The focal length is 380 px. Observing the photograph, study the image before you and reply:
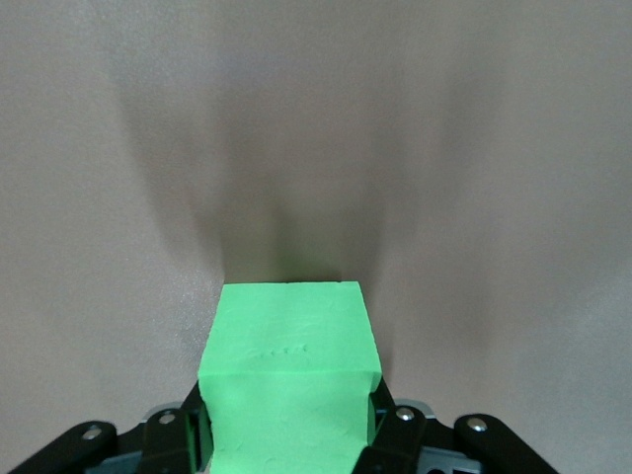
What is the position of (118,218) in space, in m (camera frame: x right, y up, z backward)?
(-0.080, 0.008, -0.152)

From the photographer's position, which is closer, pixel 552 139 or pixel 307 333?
pixel 307 333

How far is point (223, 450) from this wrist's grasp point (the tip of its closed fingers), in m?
0.045

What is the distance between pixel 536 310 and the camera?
0.665ft

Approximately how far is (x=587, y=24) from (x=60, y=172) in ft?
0.690

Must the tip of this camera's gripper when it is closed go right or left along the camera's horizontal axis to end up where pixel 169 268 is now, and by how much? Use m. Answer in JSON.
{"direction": "left", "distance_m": 0.053}

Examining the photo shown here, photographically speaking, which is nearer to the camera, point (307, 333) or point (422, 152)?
point (307, 333)

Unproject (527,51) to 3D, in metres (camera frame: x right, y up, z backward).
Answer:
(0.082, 0.074, -0.149)

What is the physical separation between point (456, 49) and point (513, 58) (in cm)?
2.5

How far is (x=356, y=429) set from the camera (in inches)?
4.96

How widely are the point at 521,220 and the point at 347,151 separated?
9.2cm

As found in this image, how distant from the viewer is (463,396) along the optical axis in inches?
8.66

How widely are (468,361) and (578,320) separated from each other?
2.57 inches

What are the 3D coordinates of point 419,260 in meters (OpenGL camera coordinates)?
(0.047, -0.010, -0.179)

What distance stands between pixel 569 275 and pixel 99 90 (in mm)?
228

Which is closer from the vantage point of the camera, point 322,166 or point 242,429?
point 242,429

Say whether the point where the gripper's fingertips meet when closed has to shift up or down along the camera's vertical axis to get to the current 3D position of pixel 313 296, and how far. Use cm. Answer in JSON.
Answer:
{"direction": "up", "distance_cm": 3.5}

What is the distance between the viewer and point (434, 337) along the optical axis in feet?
0.654

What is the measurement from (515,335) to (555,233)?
6.0 centimetres

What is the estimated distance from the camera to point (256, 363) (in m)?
0.121

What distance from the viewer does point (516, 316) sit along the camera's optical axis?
7.96 inches

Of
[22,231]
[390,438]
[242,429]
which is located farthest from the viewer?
[22,231]

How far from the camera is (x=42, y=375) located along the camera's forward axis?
0.175 metres

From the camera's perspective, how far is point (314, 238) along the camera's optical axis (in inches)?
6.60

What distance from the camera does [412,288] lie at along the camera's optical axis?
18.5 centimetres

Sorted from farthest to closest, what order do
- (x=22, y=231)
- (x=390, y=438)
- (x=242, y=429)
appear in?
(x=22, y=231)
(x=242, y=429)
(x=390, y=438)

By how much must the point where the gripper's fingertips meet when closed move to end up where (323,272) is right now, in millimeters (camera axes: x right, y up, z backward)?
(13, 44, -11)
